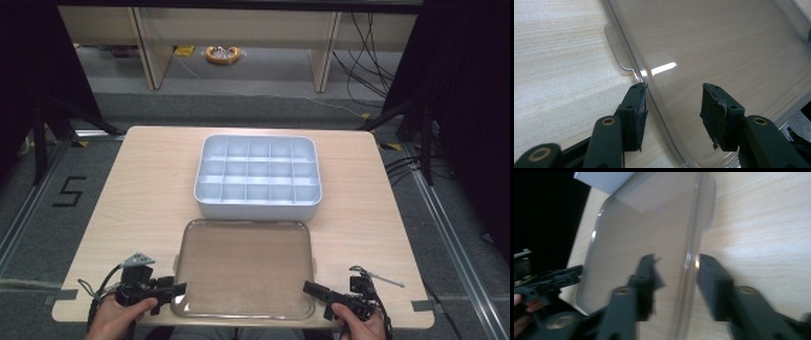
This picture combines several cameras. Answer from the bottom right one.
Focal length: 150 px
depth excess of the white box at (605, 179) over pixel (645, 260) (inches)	8
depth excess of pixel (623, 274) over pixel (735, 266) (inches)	5
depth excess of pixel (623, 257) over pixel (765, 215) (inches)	5
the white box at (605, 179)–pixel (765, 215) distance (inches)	12
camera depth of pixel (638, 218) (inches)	9
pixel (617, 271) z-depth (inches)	10
